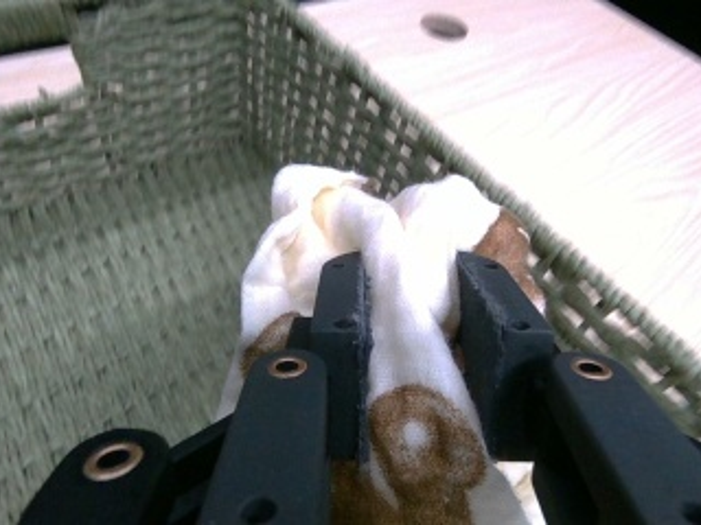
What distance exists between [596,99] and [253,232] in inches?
13.92

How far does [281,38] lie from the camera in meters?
0.243

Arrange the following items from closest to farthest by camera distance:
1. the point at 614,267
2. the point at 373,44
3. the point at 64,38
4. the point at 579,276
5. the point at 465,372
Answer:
the point at 465,372 < the point at 579,276 < the point at 64,38 < the point at 614,267 < the point at 373,44

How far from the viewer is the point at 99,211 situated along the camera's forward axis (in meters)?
0.286

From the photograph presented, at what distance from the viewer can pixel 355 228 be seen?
118mm

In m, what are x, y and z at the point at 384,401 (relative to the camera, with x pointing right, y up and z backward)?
(0.006, -0.024, -0.081)

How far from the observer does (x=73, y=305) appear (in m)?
0.251

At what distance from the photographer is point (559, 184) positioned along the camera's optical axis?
358 millimetres

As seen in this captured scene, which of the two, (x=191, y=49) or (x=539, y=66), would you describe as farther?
(x=539, y=66)

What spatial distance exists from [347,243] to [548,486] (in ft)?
0.232

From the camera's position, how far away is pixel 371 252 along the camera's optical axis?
106 mm

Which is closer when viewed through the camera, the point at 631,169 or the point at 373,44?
the point at 631,169

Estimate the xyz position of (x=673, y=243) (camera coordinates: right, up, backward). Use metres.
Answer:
(0.236, 0.014, -0.336)

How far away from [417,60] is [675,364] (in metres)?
0.370

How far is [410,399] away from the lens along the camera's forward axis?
8.1cm

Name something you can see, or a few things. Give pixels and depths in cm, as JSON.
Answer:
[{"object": "bunched cloth", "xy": [397, 263], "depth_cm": 9.8}]

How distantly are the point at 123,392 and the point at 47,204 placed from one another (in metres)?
0.131

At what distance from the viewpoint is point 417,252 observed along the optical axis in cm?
10.5
